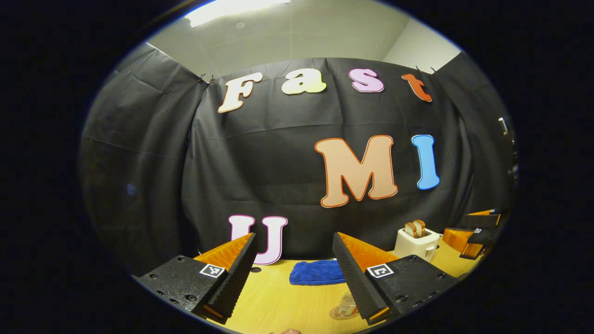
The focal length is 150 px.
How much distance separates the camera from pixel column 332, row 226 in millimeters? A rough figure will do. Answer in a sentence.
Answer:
Its depth is about 571 mm.
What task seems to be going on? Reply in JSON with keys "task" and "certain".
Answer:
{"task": "unclear; the open gripper is facing a table with several items on it", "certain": false}
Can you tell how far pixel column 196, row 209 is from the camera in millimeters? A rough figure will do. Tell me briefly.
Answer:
616 mm or so.
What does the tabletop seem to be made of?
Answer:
The tabletop seems to be made of light-coloured wood or a wood-look laminate.
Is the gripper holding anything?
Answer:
No, its jaws are open and don't appear to be holding anything.
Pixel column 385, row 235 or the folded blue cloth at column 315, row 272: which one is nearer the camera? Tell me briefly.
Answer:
Going with the folded blue cloth at column 315, row 272.
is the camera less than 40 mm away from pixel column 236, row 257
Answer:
no
